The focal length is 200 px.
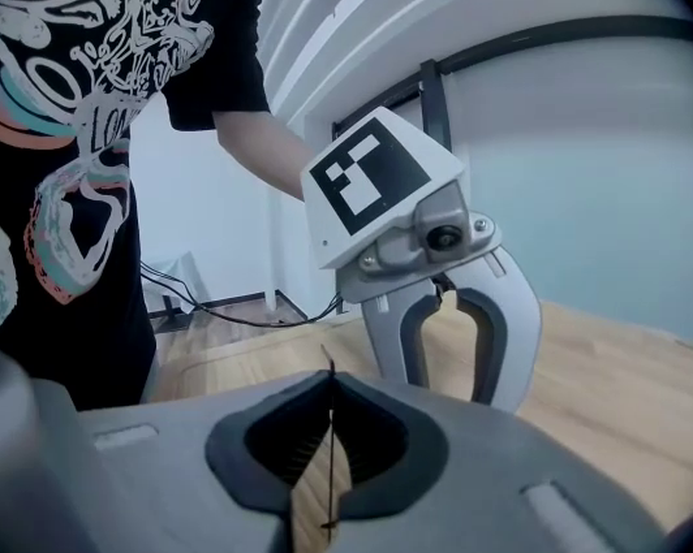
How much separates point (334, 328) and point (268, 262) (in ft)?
7.527

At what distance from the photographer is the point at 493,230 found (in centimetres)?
11.8

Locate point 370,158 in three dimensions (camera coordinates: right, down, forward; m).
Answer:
(0.017, -0.080, 0.122)

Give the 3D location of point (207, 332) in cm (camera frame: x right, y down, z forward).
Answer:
(-146.2, 59.9, 175.5)

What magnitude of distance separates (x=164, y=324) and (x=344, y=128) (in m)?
2.901

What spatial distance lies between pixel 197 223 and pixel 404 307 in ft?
8.892

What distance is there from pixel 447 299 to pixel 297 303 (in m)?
1.814

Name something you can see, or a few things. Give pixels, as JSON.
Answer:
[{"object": "glasses", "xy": [331, 467]}]

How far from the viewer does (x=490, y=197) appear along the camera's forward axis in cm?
77.5

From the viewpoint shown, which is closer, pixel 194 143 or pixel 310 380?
pixel 310 380

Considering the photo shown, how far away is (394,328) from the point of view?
0.133 metres

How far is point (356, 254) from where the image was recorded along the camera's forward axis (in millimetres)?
141

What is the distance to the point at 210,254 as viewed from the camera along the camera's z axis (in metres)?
2.163

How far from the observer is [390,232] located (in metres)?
0.133

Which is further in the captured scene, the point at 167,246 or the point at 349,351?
the point at 167,246

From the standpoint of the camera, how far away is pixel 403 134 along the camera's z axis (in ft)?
0.384

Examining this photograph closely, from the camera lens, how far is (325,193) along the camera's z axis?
0.132m

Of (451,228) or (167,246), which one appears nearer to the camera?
(451,228)
